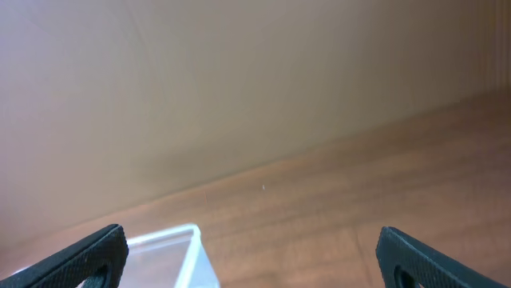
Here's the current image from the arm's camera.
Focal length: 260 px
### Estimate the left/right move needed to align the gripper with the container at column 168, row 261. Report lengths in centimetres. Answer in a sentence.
Lining my fingers up with the container at column 168, row 261 takes a sideways move of 11.6 centimetres to the left.

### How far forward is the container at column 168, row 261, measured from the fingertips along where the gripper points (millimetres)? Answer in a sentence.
Along where the gripper points, the separation between its tips and the container at column 168, row 261 is 178 millimetres.

